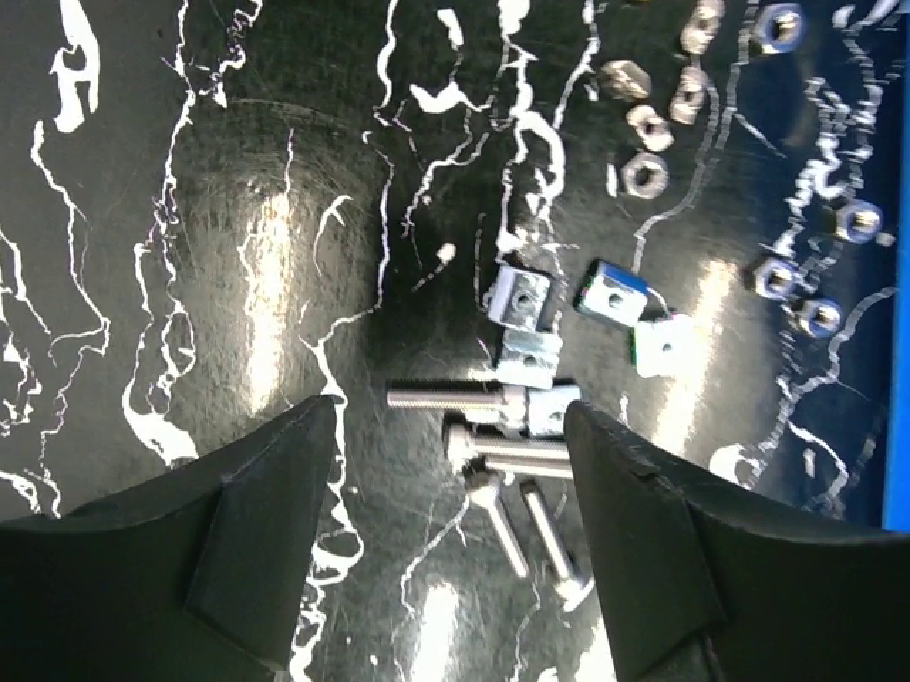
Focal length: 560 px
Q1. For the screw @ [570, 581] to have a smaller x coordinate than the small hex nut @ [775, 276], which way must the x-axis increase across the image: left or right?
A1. right

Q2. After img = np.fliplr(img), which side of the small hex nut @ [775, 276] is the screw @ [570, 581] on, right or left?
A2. right

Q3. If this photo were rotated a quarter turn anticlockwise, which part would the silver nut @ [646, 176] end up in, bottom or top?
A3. top

